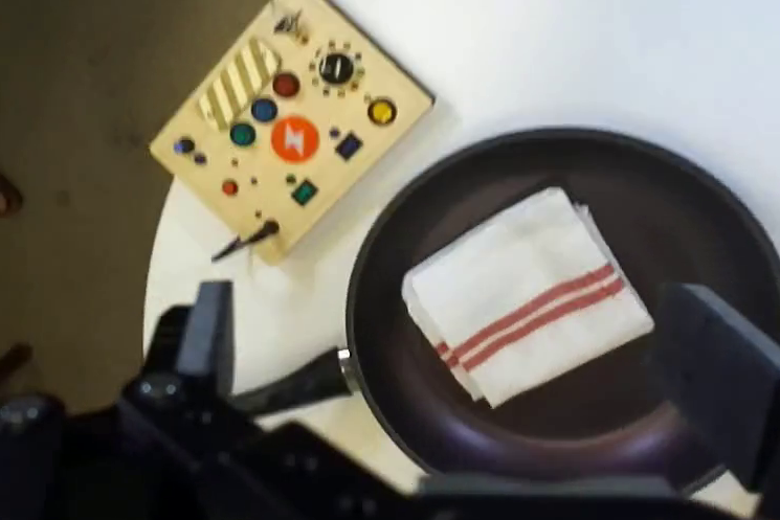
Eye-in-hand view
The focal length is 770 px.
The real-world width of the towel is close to 15.7 centimeters.
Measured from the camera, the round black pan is 57.5 centimeters away.
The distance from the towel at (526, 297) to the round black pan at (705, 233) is 13.8 centimeters.
